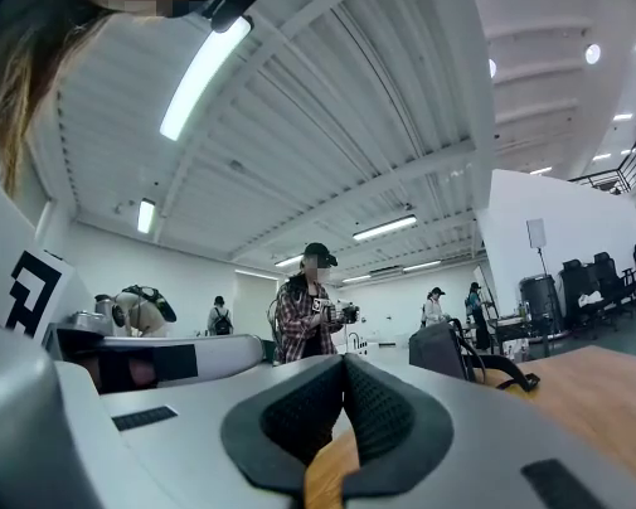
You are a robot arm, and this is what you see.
[INFO] the surface at (412, 160) distance from viewpoint (metres): 2.09
[INFO] dist the surface at (412, 160) to the surface at (323, 218) (metres): 1.62
[INFO] estimated 3D distance, the surface at (509, 236) to the surface at (276, 93) (metres): 3.67
[INFO] depth reading for the surface at (323, 218) (metres): 3.10
[INFO] range to the surface at (202, 155) (metres): 2.02
[INFO] sensor-to-surface at (467, 156) distance (metres): 1.68
[INFO] the surface at (509, 236) z-depth (metres): 2.11
[INFO] the surface at (276, 93) distance to camera (metres): 1.44
